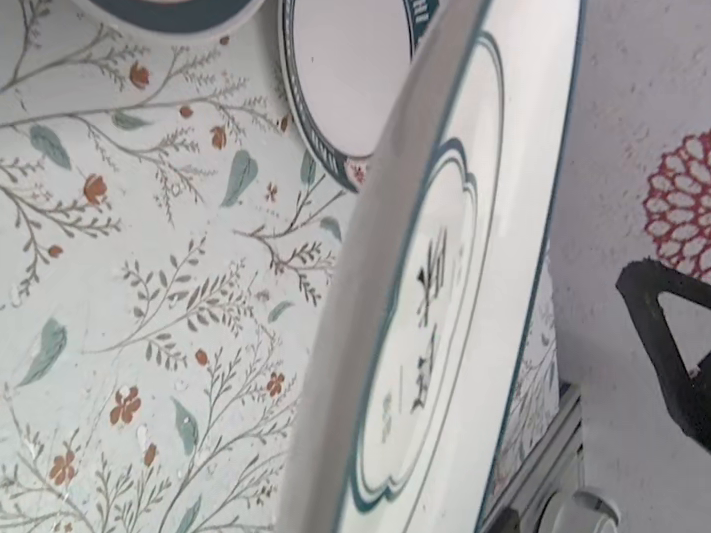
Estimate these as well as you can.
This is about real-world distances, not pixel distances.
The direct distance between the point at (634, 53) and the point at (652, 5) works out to 1.8 inches.
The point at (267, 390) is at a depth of 15.2 inches.
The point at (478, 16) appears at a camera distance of 3.6 inches.
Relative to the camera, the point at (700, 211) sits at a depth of 28.7 inches.
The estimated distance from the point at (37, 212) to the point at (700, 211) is 26.4 inches.
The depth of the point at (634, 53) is 27.9 inches.
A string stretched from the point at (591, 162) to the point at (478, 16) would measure 28.5 inches.
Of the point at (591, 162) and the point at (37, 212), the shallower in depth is the point at (37, 212).
